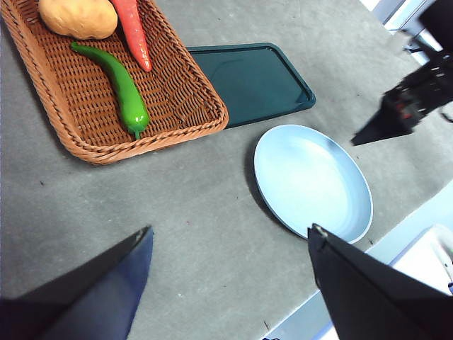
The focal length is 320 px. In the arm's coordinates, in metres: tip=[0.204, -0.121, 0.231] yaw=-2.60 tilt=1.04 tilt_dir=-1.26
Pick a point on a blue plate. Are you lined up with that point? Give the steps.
Blue plate: pixel (311, 180)
Going straight down, the gripper lands at: (146, 334)
Gap right in the picture: about 0.215 m
Gap up in the picture: about 0.226 m
Picture right, in the arm's axes = (cos(yaw), sin(yaw)) = (cos(-2.60), sin(-2.60)) = (-0.857, -0.516)
Picture up, in the arm's axes = (-sin(yaw), cos(yaw)) = (0.516, -0.857)
Move = gap right * picture right + gap up * picture up = 0.215 * (-0.857, -0.516) + 0.226 * (0.516, -0.857) = (-0.068, -0.305) m
Target = tip + move = (0.204, -0.121) + (-0.068, -0.305) = (0.136, -0.426) m
Distance to move = sqrt((-0.068)^2 + (-0.305)^2) = 0.312 m
Lined up (within 0.02 m)? 0.312 >= 0.02, so no
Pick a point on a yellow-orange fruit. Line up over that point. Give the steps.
Yellow-orange fruit: pixel (78, 15)
Going straight down, the gripper lands at: (146, 334)
Gap right in the picture: about -0.146 m
Gap up in the picture: about 0.331 m
Picture right, in the arm's axes = (cos(yaw), sin(yaw)) = (cos(-2.60), sin(-2.60)) = (-0.857, -0.516)
Picture up, in the arm's axes = (-sin(yaw), cos(yaw)) = (0.516, -0.857)
Move = gap right * picture right + gap up * picture up = -0.146 * (-0.857, -0.516) + 0.331 * (0.516, -0.857) = (0.296, -0.208) m
Target = tip + move = (0.204, -0.121) + (0.296, -0.208) = (0.500, -0.329) m
Distance to move = sqrt(0.296^2 + (-0.208)^2) = 0.362 m
Lined up already (within 0.02 m)? 0.362 >= 0.02, so no
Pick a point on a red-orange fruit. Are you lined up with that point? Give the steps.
Red-orange fruit: pixel (135, 32)
Going straight down, the gripper lands at: (146, 334)
Gap right in the picture: about -0.081 m
Gap up in the picture: about 0.357 m
Picture right, in the arm's axes = (cos(yaw), sin(yaw)) = (cos(-2.60), sin(-2.60)) = (-0.857, -0.516)
Picture up, in the arm's axes = (-sin(yaw), cos(yaw)) = (0.516, -0.857)
Move = gap right * picture right + gap up * picture up = -0.081 * (-0.857, -0.516) + 0.357 * (0.516, -0.857) = (0.254, -0.264) m
Target = tip + move = (0.204, -0.121) + (0.254, -0.264) = (0.458, -0.385) m
Distance to move = sqrt(0.254^2 + (-0.264)^2) = 0.366 m
Lined up (within 0.02 m)? 0.366 >= 0.02, so no
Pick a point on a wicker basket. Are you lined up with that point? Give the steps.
Wicker basket: pixel (71, 138)
Going straight down, the gripper lands at: (146, 334)
Gap right in the picture: about -0.105 m
Gap up in the picture: about 0.148 m
Picture right, in the arm's axes = (cos(yaw), sin(yaw)) = (cos(-2.60), sin(-2.60)) = (-0.857, -0.516)
Picture up, in the arm's axes = (-sin(yaw), cos(yaw)) = (0.516, -0.857)
Move = gap right * picture right + gap up * picture up = -0.105 * (-0.857, -0.516) + 0.148 * (0.516, -0.857) = (0.166, -0.073) m
Target = tip + move = (0.204, -0.121) + (0.166, -0.073) = (0.370, -0.194) m
Distance to move = sqrt(0.166^2 + (-0.073)^2) = 0.181 m
Lined up (within 0.02 m)? 0.181 >= 0.02, so no
